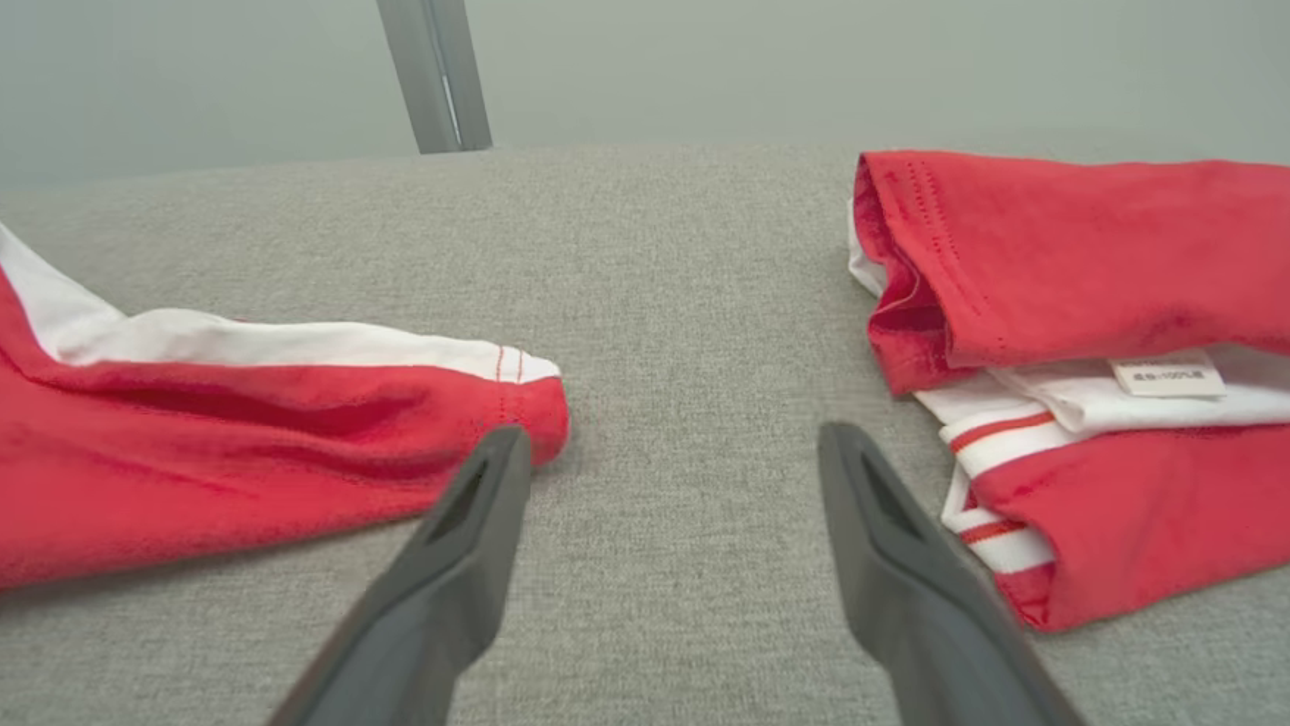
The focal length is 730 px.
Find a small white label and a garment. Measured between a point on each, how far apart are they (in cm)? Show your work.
Small white label: pixel (1180, 374), depth: about 18.9 cm
Garment: pixel (1055, 263), depth: about 20.5 cm
Offset across the image: about 4.0 cm
Depth offset = 20.5 - 18.9 = 1.6 cm
Distance = sqrt(offset across the image^2 + depth offset^2) = sqrt(4.0^2 + 1.6^2) = 4.3 cm
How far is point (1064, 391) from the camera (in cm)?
19.0
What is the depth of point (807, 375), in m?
0.230
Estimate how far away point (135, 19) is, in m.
0.623
